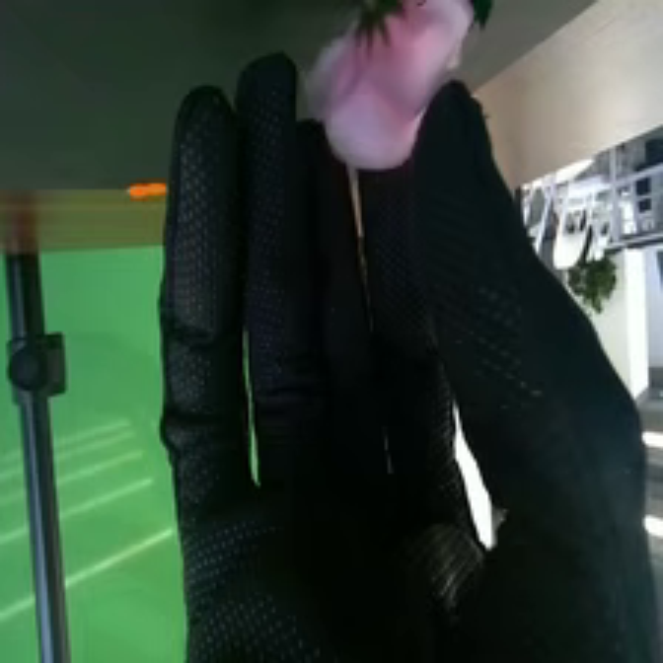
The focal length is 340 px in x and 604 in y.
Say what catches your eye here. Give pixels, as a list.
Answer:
- pink flower [389, 90]

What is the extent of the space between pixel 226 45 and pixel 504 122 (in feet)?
0.62

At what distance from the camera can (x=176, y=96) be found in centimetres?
13.8

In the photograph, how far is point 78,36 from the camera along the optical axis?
0.11 m

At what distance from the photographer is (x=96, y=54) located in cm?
11.2

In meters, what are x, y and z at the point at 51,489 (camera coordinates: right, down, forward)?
(-0.250, 0.080, 0.292)

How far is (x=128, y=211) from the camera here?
8.92 inches

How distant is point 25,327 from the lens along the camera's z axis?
0.28 m

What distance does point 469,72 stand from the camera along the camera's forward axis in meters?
0.17

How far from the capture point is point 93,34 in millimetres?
107

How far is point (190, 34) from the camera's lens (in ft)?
0.38

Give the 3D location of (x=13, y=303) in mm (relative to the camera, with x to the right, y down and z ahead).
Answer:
(-268, -12, 277)
